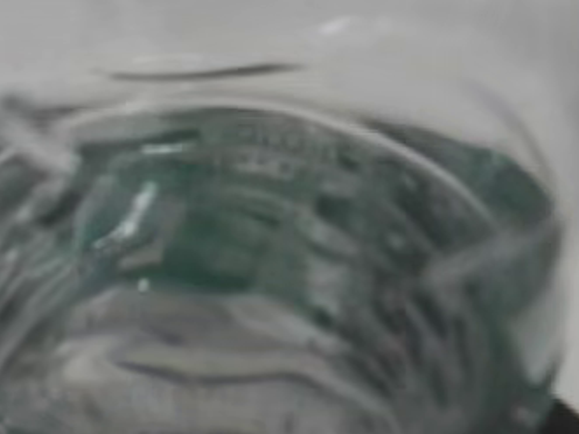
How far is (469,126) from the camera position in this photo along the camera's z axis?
12.00 inches

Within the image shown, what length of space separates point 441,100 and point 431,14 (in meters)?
0.086

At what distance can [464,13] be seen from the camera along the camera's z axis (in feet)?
1.296

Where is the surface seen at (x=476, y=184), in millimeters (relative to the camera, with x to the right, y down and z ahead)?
(56, -10, 271)

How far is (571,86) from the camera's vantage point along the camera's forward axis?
0.340m

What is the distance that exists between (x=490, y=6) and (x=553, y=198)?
16.3 centimetres

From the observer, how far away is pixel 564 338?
217mm

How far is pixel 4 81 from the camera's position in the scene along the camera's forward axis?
0.958 ft

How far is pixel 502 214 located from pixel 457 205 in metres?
0.013

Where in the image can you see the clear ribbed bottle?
(237,207)

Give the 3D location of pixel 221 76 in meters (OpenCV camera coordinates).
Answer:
(-0.025, -0.052, 0.315)

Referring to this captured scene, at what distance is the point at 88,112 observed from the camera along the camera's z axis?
0.900 ft

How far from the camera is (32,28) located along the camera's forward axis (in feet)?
1.097

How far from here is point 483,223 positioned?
0.252 metres
